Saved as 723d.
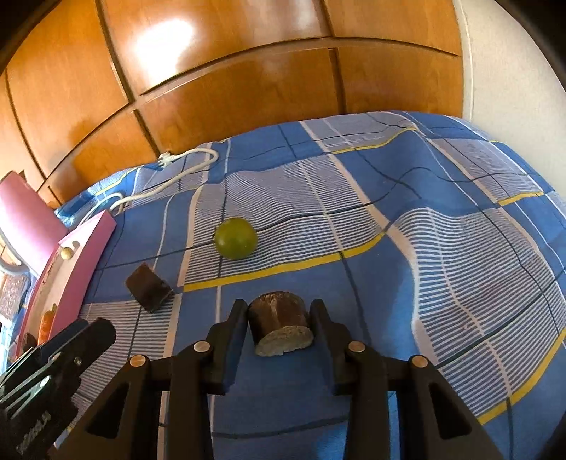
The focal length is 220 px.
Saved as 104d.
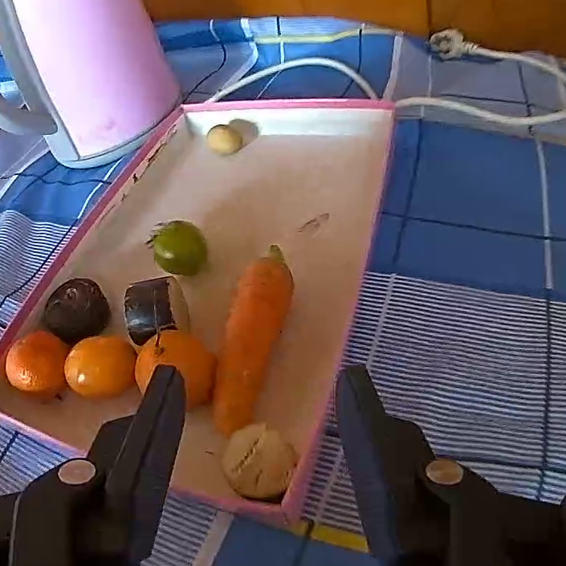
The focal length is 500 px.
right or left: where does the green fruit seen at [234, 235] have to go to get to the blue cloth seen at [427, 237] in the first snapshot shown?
right
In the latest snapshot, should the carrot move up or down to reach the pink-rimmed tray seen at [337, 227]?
up
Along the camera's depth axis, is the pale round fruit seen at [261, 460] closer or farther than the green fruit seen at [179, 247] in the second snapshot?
closer
